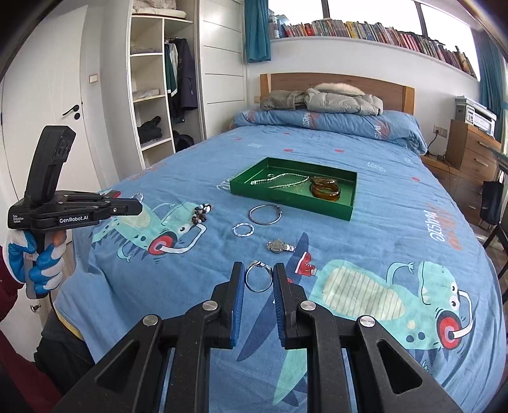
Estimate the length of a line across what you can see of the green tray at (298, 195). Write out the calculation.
Actual span ≈ 31.1 cm
Opposite edges: (244, 171), (354, 197)
Apparent span = √((354 − 244)² + (197 − 171)²) = 113 px
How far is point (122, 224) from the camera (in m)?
0.435
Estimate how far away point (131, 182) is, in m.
0.697
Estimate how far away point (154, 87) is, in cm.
118.5
